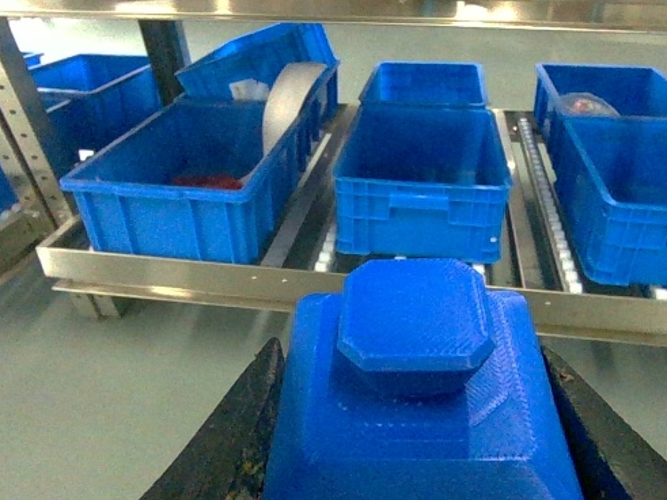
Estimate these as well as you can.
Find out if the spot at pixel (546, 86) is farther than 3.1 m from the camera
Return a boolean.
false

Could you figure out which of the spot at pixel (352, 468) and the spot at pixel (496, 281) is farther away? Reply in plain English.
Of the spot at pixel (352, 468) and the spot at pixel (496, 281), the one with the larger depth is the spot at pixel (496, 281).

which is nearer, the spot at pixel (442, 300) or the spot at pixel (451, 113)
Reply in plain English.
Between the spot at pixel (451, 113) and the spot at pixel (442, 300), the nearer to the camera turns out to be the spot at pixel (442, 300).

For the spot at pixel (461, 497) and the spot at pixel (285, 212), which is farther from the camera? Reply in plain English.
Between the spot at pixel (461, 497) and the spot at pixel (285, 212), the one lying at greater depth is the spot at pixel (285, 212).

